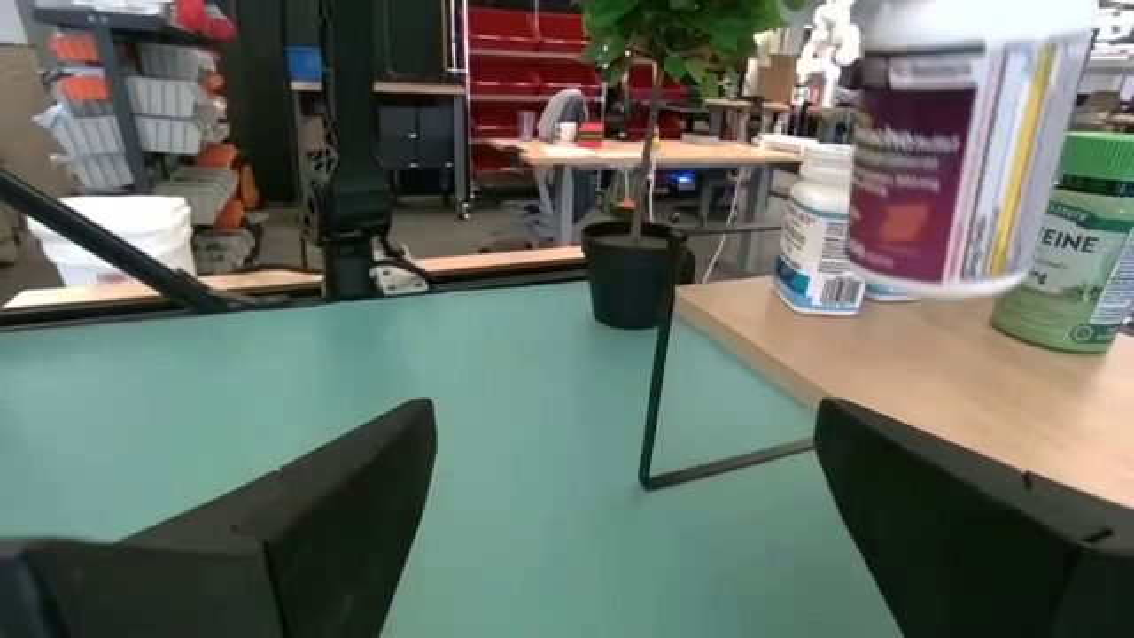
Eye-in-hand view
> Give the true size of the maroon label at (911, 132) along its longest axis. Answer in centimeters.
That's around 6.7 centimeters.
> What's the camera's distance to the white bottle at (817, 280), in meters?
About 0.288 meters from the camera.
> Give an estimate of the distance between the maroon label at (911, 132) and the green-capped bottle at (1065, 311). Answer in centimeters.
About 14.4 centimeters.
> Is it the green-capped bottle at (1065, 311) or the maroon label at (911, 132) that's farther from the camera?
I think the green-capped bottle.
